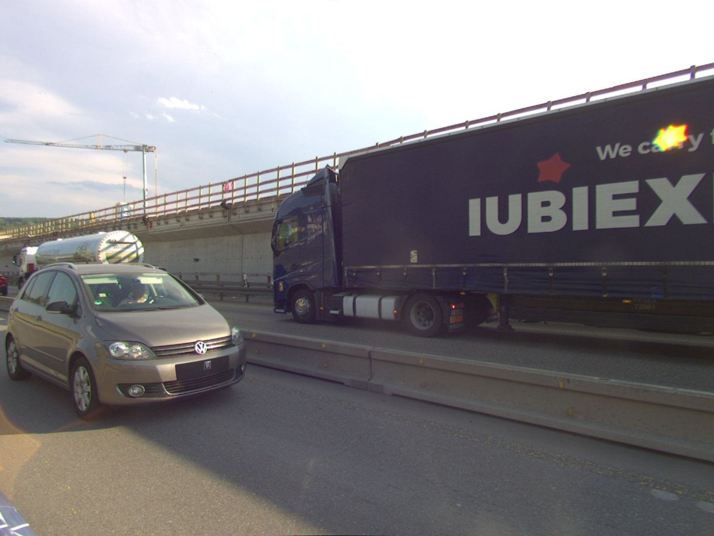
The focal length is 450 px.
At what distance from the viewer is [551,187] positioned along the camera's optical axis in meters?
7.71

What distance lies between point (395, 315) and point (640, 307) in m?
4.46

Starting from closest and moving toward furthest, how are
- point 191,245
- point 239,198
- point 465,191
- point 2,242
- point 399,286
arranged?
point 465,191 < point 399,286 < point 239,198 < point 191,245 < point 2,242

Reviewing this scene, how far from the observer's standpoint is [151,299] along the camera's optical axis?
6343 millimetres

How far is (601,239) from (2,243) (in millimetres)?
71801

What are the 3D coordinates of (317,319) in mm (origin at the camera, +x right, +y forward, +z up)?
(-1000, 11285, -1274)

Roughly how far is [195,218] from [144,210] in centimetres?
676

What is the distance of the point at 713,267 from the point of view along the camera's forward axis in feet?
21.1

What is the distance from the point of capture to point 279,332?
1053 cm

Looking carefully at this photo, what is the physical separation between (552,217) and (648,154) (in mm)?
1578

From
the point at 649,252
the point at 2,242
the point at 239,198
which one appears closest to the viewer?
the point at 649,252

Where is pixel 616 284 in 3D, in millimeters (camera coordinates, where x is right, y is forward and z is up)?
(4062, 7178, -247)

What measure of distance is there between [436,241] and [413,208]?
872 mm

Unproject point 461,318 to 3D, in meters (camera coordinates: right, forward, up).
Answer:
(2.04, 8.83, -0.96)

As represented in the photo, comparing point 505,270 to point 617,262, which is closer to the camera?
point 617,262

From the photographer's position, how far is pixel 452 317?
29.2 ft

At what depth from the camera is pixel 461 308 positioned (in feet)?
28.9

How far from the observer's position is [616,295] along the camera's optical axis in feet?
23.4

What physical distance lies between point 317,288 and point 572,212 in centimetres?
666

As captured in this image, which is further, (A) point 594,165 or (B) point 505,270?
(B) point 505,270

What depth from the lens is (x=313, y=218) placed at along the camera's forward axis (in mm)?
11405

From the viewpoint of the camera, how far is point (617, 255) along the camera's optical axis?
716 cm

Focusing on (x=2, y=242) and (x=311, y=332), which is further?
(x=2, y=242)
